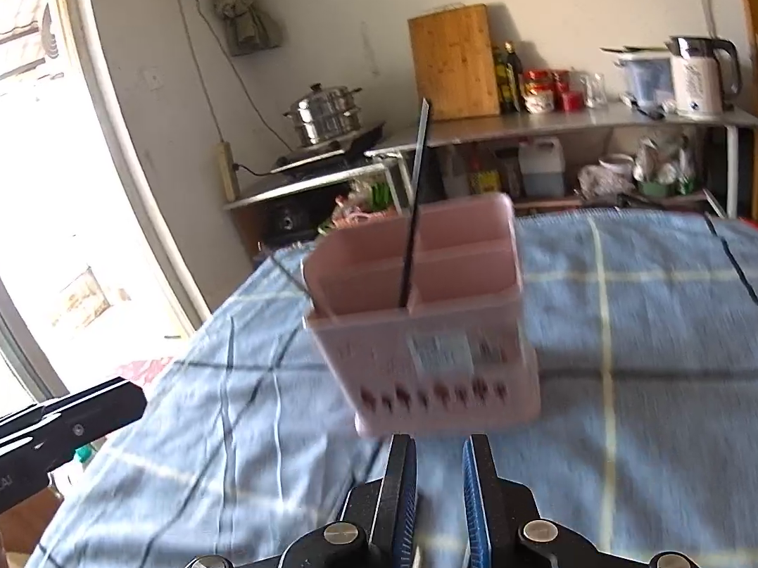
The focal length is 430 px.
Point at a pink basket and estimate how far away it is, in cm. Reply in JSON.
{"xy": [452, 361], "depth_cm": 28.6}
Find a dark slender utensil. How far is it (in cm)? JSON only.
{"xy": [405, 288], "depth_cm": 26.5}
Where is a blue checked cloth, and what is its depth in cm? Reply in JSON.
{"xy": [706, 425], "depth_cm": 25.6}
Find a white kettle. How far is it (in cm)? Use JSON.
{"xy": [702, 91], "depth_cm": 85.4}
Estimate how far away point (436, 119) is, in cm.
150.5
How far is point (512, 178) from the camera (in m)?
1.519
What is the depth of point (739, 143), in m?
0.991
